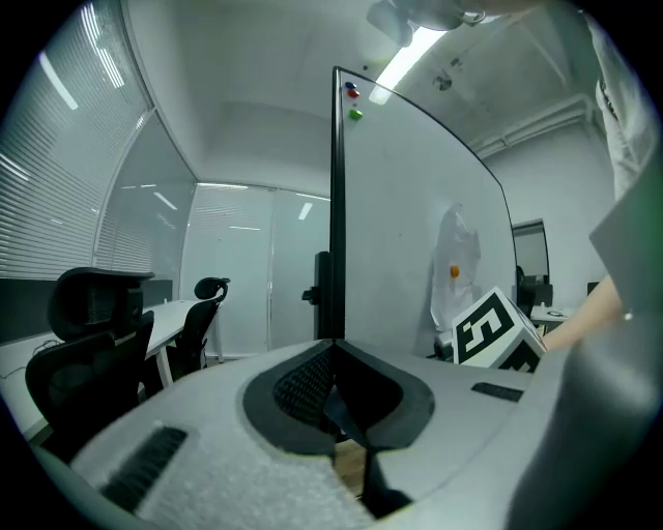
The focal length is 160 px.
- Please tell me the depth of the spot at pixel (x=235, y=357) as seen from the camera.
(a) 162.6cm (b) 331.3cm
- a
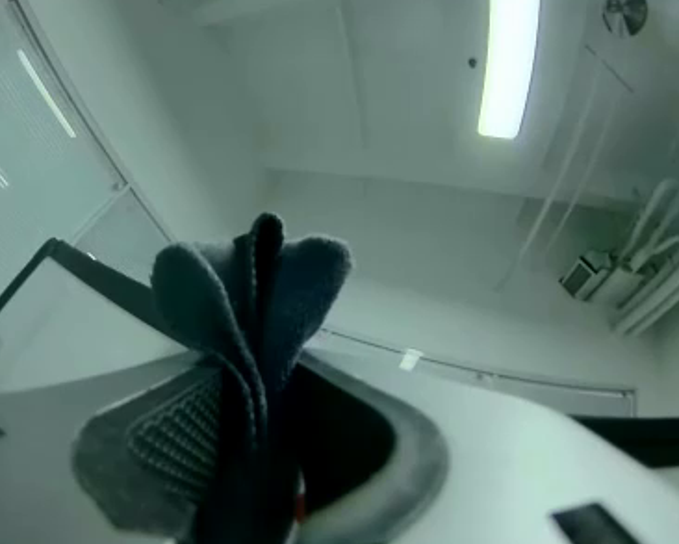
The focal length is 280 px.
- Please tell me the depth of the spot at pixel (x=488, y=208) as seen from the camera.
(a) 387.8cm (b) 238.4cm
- b
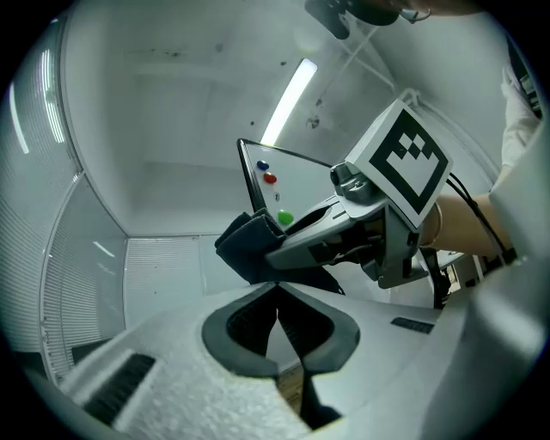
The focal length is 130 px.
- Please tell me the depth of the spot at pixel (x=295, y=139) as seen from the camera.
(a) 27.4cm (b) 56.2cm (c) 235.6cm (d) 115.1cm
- c
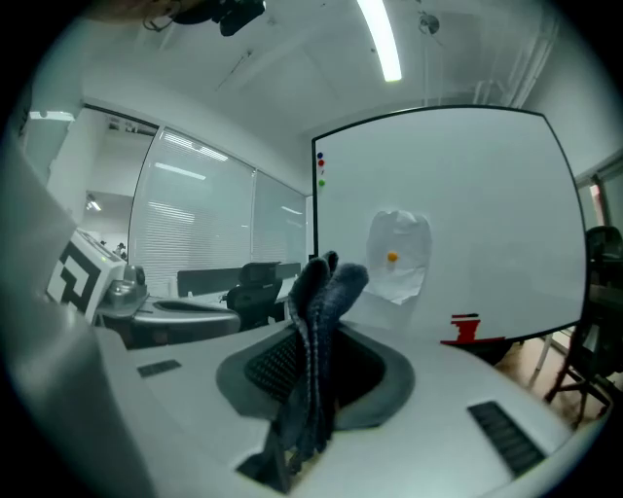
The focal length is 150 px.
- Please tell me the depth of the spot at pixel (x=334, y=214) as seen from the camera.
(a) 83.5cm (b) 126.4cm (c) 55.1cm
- c
